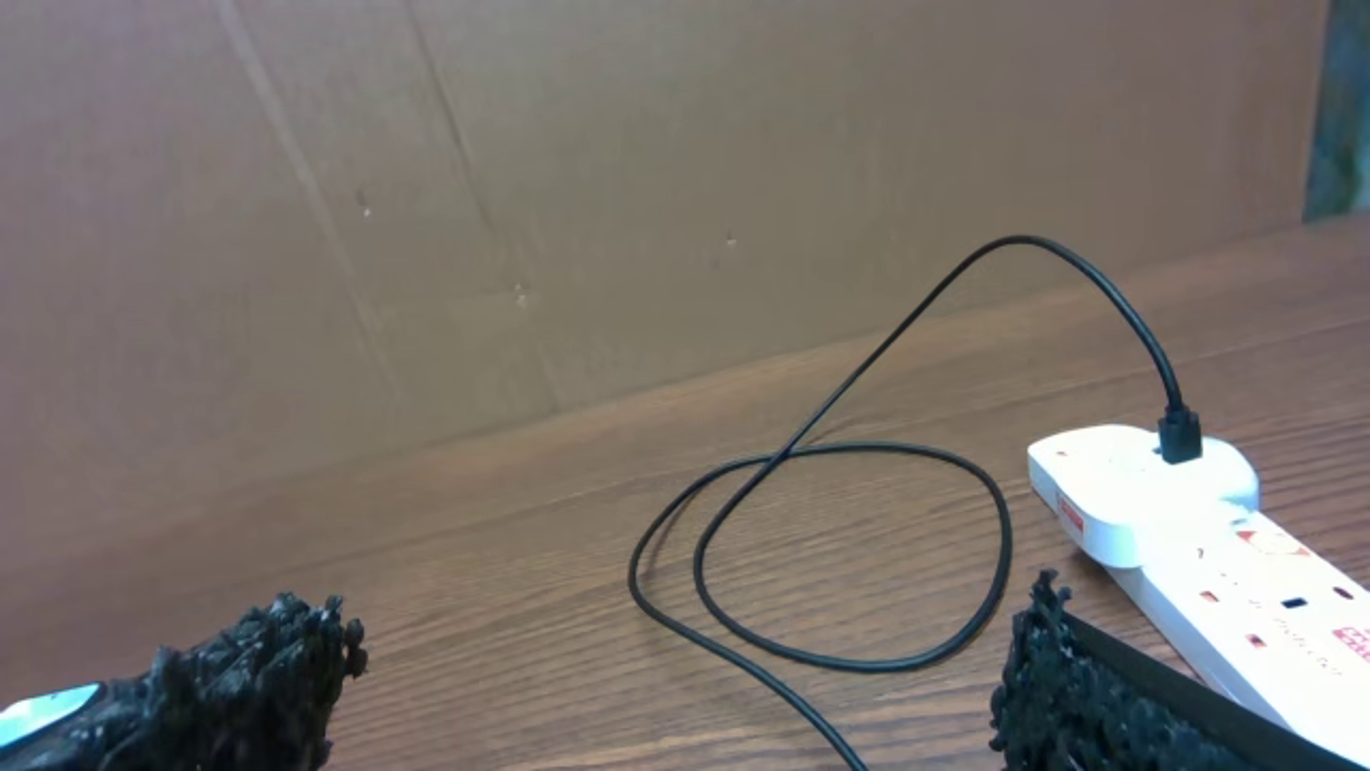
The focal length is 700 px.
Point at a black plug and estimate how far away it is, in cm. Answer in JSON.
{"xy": [1178, 427], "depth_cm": 31.3}
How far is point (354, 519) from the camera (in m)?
0.58
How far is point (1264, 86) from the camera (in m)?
0.54
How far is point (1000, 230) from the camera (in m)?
0.59
